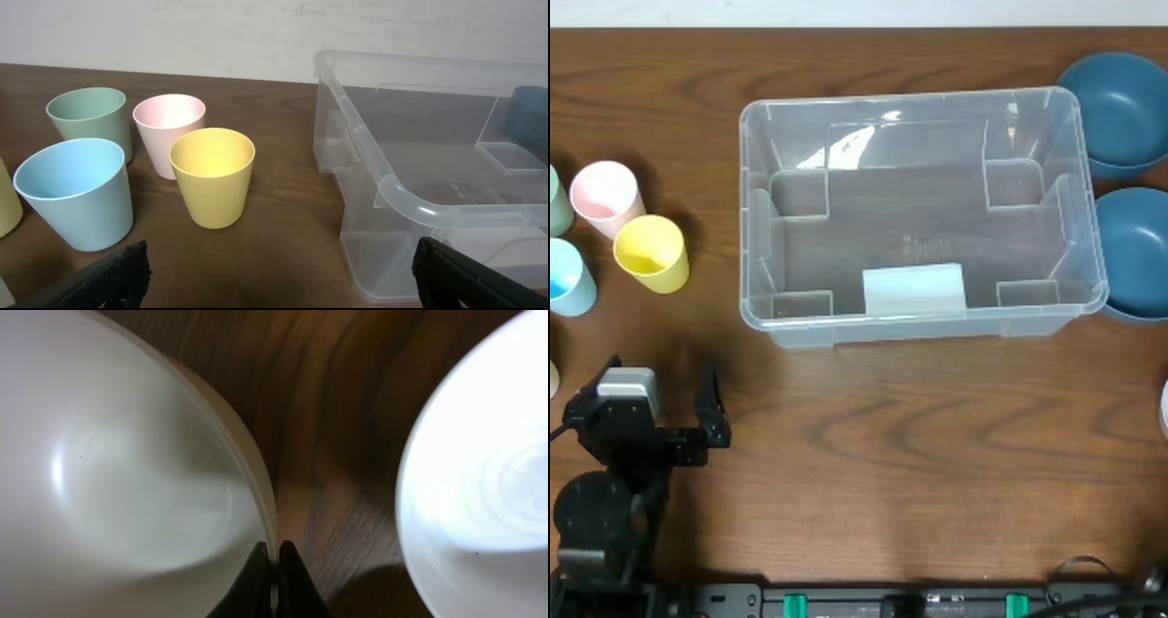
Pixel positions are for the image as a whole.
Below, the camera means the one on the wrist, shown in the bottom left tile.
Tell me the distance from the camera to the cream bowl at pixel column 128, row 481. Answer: Roughly 5.5 inches.
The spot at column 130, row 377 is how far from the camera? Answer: Roughly 4.9 inches.
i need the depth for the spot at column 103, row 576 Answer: Roughly 5.5 inches.
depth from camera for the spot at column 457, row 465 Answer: Roughly 4.5 inches.
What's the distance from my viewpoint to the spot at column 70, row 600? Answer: Roughly 5.3 inches.
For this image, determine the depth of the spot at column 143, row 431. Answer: Roughly 5.3 inches.
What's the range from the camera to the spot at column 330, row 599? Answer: Roughly 5.6 inches.
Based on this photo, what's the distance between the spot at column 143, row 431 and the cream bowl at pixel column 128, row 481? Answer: Roughly 1.1 inches.
